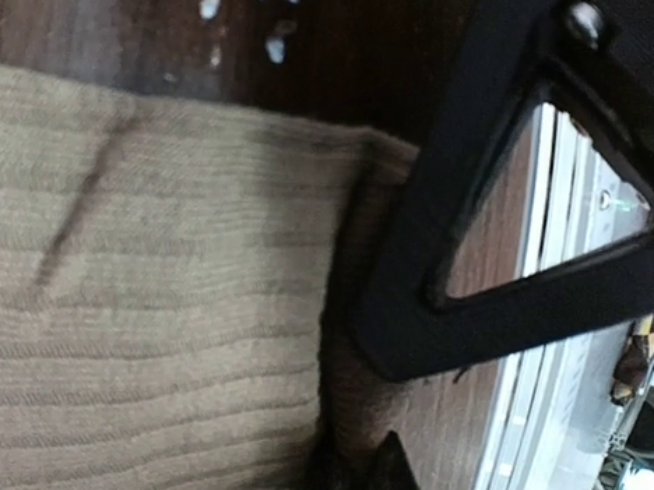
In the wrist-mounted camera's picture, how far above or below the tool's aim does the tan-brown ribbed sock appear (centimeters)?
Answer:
Up: 5.9cm.
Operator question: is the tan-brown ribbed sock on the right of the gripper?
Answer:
No.
